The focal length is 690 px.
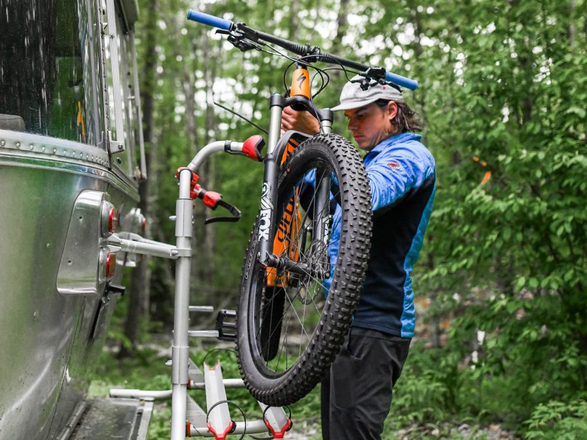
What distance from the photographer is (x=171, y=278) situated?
12.7 metres

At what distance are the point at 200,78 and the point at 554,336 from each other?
11.6 metres

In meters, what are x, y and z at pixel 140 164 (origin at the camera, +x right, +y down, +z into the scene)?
(-1.20, -0.43, 5.35)

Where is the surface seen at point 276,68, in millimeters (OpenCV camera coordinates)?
(-285, -2471, 11244)

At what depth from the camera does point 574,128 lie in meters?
5.29

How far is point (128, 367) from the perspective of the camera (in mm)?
9815

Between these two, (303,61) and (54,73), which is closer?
(54,73)

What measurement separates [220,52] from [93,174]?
13.7 m

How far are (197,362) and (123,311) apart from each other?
6547 millimetres

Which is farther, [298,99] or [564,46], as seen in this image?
[564,46]

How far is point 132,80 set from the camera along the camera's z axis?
526 cm

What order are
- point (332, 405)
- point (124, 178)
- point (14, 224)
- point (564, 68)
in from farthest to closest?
point (564, 68)
point (124, 178)
point (332, 405)
point (14, 224)

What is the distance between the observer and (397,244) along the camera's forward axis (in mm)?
2752

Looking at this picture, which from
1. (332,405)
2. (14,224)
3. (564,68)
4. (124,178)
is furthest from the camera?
(564,68)

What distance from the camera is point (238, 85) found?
605 inches

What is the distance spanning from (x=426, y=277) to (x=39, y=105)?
4.11 meters

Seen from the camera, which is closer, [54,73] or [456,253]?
[54,73]

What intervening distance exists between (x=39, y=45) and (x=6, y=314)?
0.90 metres

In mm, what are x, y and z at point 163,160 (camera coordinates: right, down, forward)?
(-3403, -1571, 17888)

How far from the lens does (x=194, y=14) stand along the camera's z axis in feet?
9.76

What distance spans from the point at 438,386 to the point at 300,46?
12.1 feet

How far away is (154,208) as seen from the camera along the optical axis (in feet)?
43.9

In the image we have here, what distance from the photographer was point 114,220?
2.59 meters
